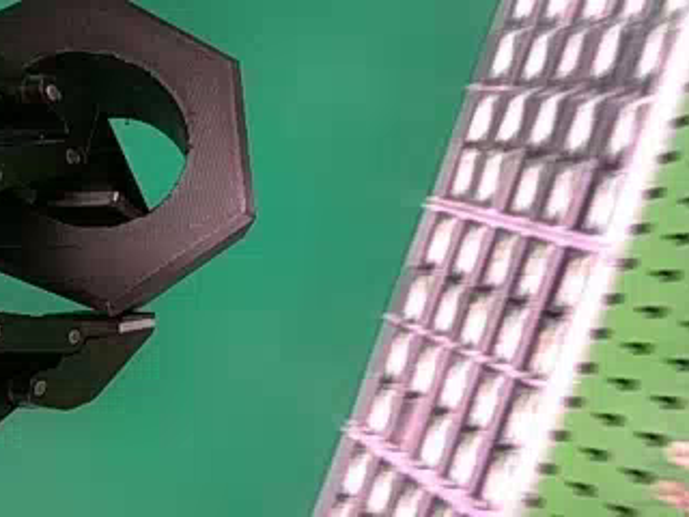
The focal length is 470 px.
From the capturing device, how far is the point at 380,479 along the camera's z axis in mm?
602

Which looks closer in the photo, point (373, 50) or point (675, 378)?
point (373, 50)

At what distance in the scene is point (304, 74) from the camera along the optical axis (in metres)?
0.405

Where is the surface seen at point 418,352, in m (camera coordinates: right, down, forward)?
(0.096, 0.121, 0.600)

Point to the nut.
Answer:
(220,162)

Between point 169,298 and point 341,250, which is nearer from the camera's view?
point 169,298

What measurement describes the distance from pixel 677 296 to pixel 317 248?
45.7 centimetres

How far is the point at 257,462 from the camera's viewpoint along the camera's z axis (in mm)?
519

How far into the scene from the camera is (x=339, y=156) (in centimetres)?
46.9

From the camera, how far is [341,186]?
1.598ft

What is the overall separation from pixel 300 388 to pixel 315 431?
0.085m

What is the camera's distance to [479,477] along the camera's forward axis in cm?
53.7

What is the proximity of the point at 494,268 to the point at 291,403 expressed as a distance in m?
0.288

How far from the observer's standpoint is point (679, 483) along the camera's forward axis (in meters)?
0.547

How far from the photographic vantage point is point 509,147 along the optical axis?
0.567 m

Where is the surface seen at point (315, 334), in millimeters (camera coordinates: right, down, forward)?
(-33, 87, 529)

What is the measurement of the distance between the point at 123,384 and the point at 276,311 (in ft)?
0.510

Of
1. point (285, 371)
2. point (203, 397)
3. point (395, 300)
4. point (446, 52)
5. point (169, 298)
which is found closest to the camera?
point (169, 298)
